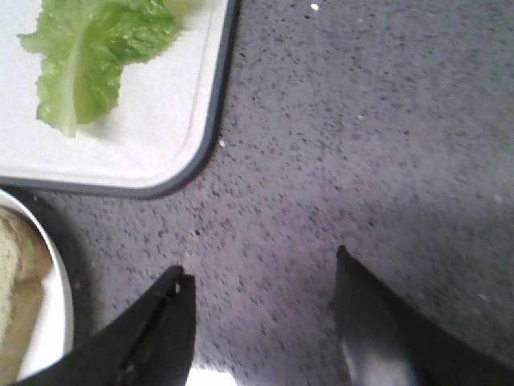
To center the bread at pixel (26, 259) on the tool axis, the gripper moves 127 mm to the left and 43 mm down.
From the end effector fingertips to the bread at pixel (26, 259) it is 161 mm.
